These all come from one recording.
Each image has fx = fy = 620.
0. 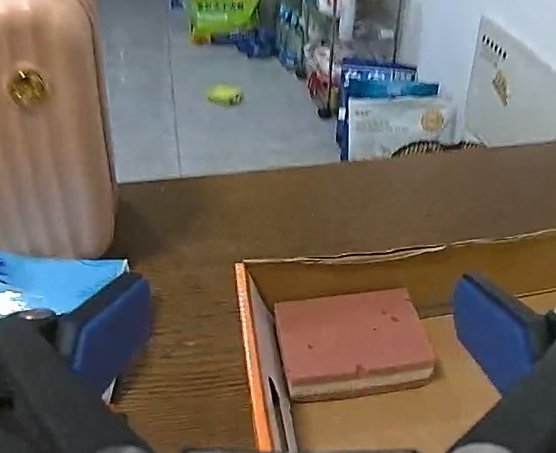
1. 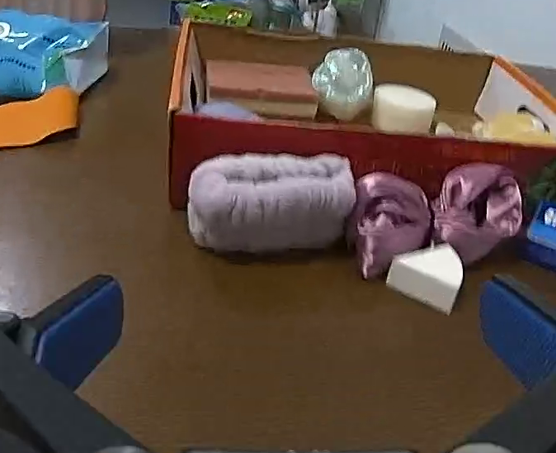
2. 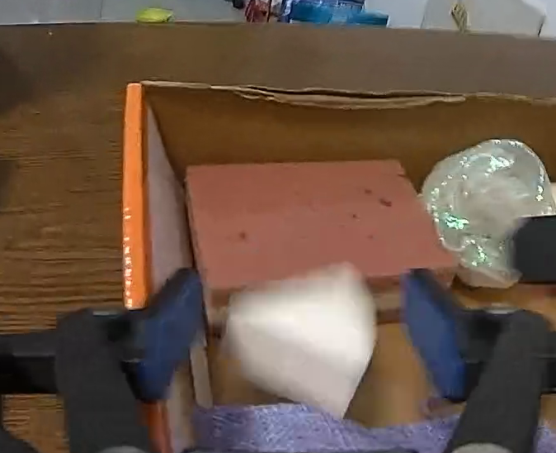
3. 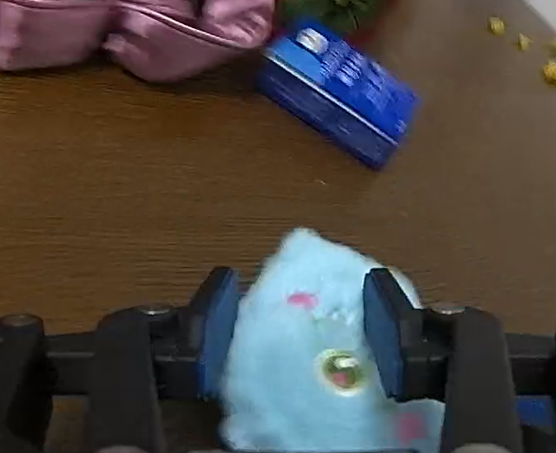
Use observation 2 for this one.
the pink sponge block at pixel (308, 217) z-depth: 24.6 cm
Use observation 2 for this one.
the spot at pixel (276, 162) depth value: 26.9 cm
